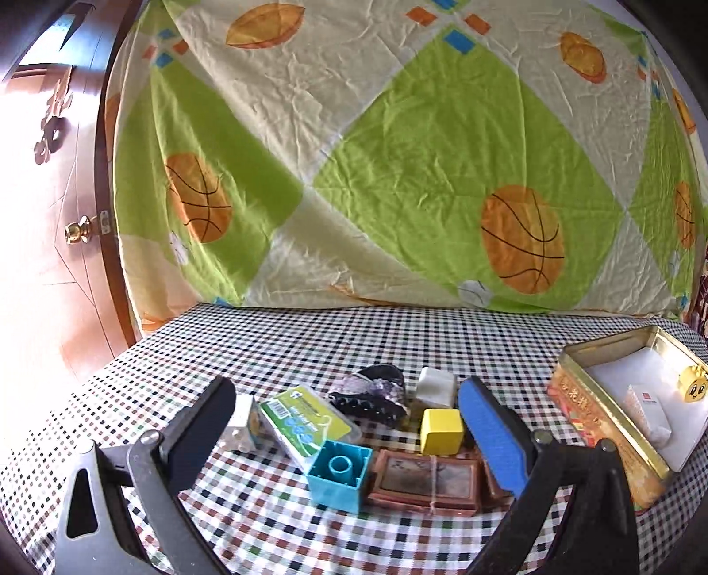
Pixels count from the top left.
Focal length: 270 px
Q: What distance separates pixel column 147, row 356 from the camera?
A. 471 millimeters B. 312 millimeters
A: B. 312 millimeters
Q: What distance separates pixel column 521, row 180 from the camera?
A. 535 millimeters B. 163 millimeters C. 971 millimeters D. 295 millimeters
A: D. 295 millimeters
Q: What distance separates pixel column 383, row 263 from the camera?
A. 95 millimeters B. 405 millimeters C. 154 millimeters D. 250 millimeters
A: B. 405 millimeters
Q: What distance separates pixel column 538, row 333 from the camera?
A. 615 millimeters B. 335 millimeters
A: B. 335 millimeters
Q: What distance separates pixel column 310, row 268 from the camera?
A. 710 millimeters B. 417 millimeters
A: B. 417 millimeters
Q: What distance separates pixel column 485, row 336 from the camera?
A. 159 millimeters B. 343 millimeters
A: B. 343 millimeters
